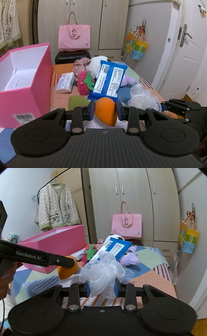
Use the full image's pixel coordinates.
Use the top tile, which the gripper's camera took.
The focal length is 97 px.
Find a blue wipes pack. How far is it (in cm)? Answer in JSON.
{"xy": [110, 78], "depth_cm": 26.5}
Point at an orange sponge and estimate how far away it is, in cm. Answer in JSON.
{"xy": [106, 111], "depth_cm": 14.8}
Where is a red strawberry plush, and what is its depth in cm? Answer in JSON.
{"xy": [84, 82], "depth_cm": 24.7}
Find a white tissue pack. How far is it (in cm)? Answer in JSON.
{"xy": [65, 82], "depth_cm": 25.5}
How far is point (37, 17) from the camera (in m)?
0.658
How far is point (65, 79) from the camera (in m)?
0.268
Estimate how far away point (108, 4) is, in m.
0.834
